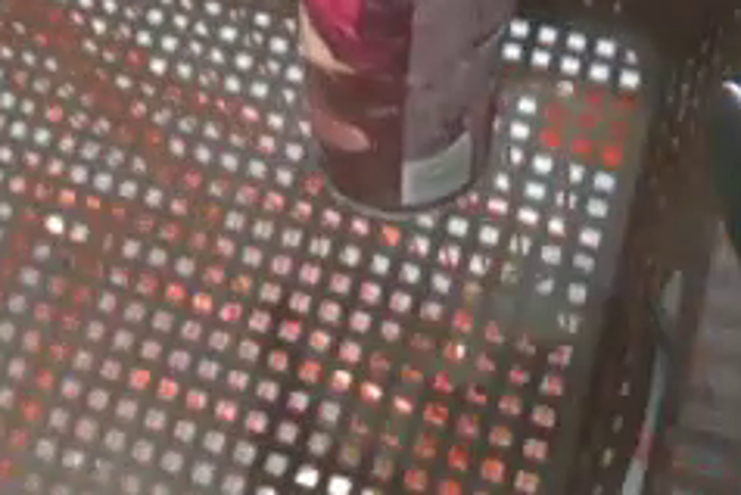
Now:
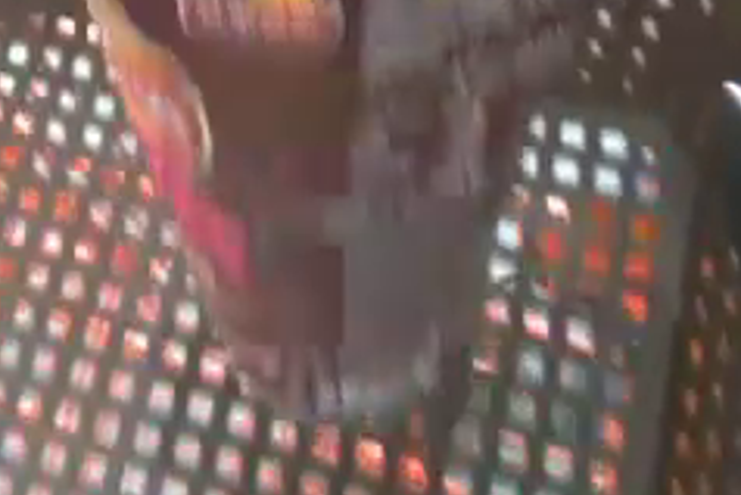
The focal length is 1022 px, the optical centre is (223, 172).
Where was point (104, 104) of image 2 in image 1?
[238, 13]
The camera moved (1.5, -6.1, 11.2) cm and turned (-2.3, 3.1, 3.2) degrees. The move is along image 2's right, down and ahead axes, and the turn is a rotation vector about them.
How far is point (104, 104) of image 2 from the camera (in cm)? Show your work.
In image 1: (238, 13)
Lens distortion: small
With the camera's turn undone = (238, 13) rotated by (2.3, -3.1, -3.2) degrees = (172, -29)
Shift in y = -29 − 104 = -133 px
Pixels from centre = -29 − 172 = -201 px
Depth = (focal length × move down − pixels from centre × move ahead) / shift = (1022 × (-6.1) − (-201) × 11.2) / (-133) = (-6234.2 − (-2251.2)) / (-133) = -3983 / (-133) = 29.9 cm
